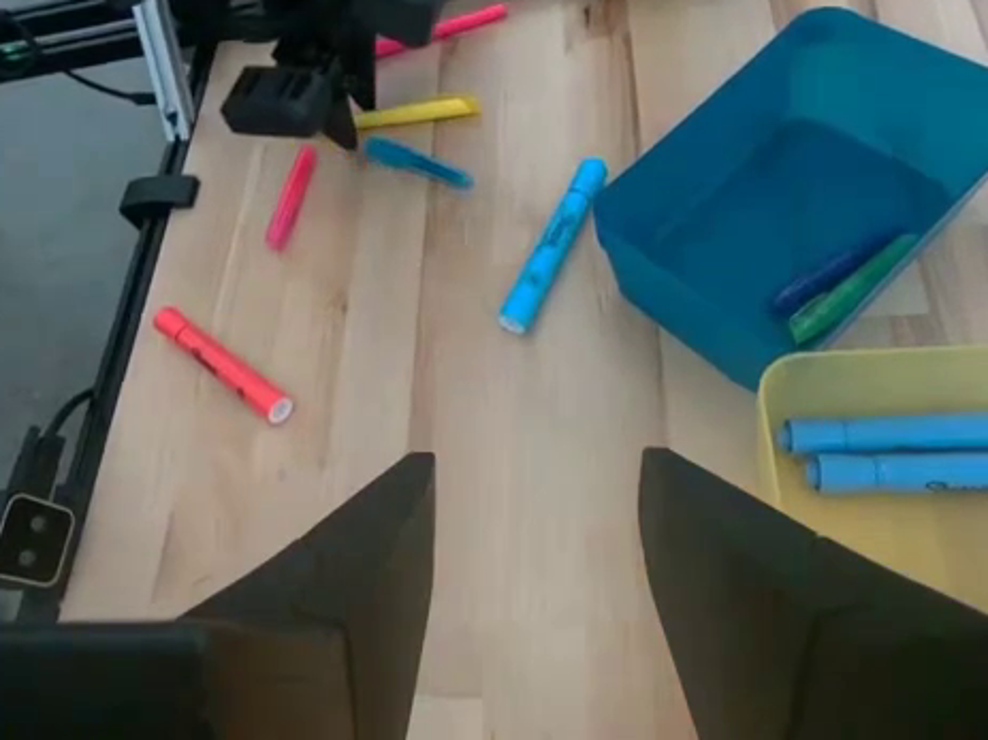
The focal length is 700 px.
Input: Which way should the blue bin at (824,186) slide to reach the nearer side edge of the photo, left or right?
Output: Right
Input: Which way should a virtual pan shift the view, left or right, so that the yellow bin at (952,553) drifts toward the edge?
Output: Left
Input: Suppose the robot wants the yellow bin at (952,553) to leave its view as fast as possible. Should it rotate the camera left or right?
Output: Left
